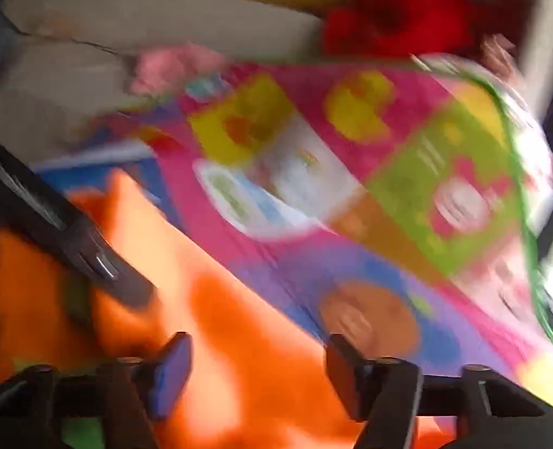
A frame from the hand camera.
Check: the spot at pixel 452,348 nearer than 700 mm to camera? Yes
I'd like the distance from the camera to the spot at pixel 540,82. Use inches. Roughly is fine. Somewhere near 27 in.
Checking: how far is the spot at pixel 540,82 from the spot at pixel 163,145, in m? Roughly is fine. About 0.76 m, straight-line.
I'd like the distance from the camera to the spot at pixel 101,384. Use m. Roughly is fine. I'd estimate 0.08 m.
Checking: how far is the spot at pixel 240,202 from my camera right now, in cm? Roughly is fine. The camera is 40 cm from the spot at pixel 240,202.
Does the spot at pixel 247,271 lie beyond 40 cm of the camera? No
